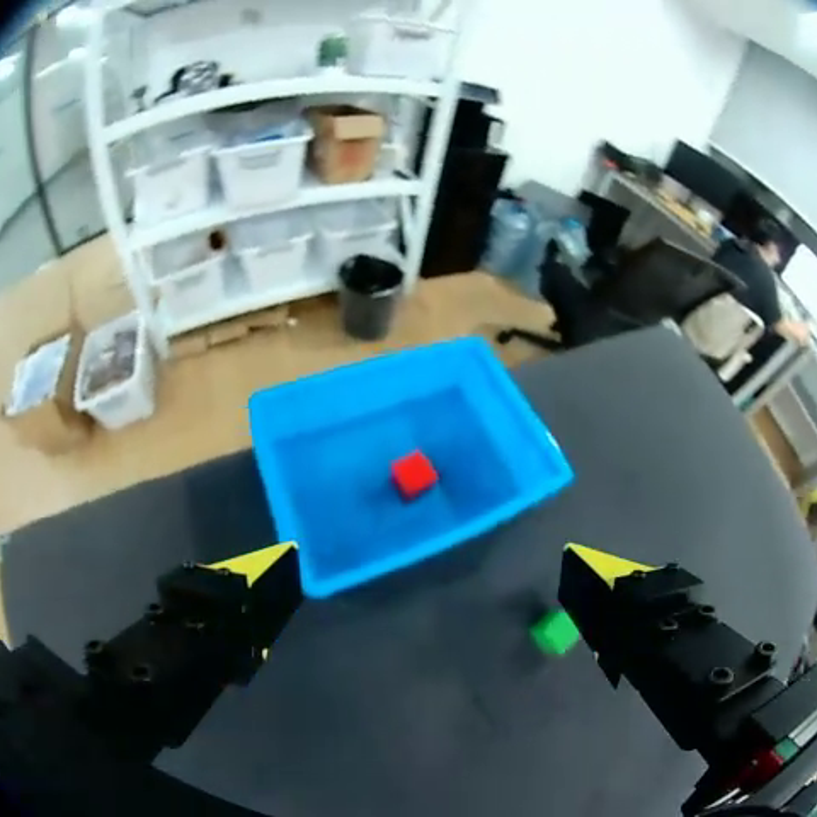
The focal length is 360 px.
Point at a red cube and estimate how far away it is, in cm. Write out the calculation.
Position in the image: (412, 472)
Endpoints: (404, 456), (422, 493)
Apparent size = √((422 − 404)² + (493 − 456)²) = 41 px
Physical size ≈ 3.5 cm
Distance from the camera = focal length × physical size / apparent size = 360 × 3.5 / 41 = 30.7 cm
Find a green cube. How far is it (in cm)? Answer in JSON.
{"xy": [557, 634], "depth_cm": 24.4}
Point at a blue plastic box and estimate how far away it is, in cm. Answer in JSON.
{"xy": [331, 429], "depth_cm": 34.0}
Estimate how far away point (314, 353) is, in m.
1.331
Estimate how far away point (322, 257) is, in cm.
126.4
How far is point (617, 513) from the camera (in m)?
0.350
